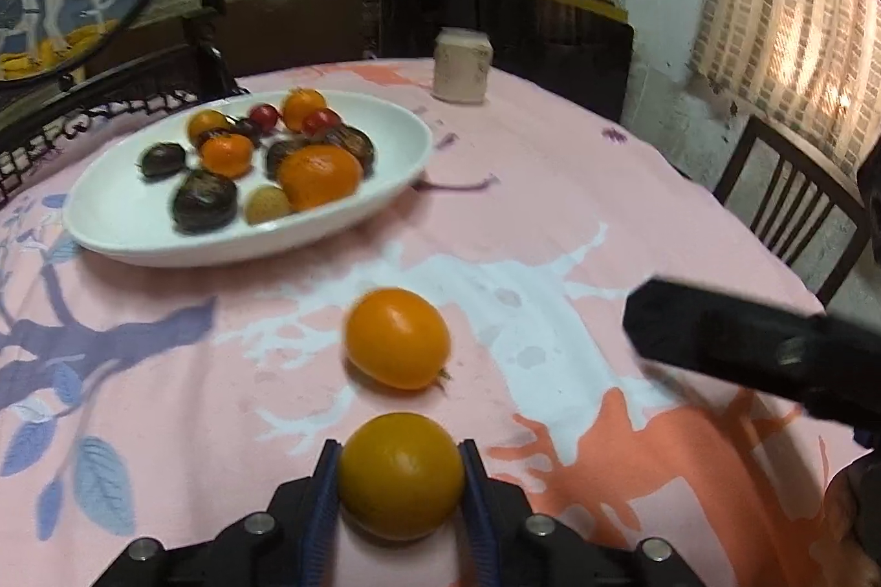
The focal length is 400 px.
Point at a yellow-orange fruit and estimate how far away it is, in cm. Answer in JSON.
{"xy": [400, 473], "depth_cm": 9.7}
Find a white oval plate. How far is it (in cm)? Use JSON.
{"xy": [127, 229], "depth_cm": 20.0}
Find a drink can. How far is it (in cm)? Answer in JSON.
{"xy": [461, 64], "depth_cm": 35.3}
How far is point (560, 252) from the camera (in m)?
0.21
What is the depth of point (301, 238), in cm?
17.6
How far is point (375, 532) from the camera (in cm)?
10.3
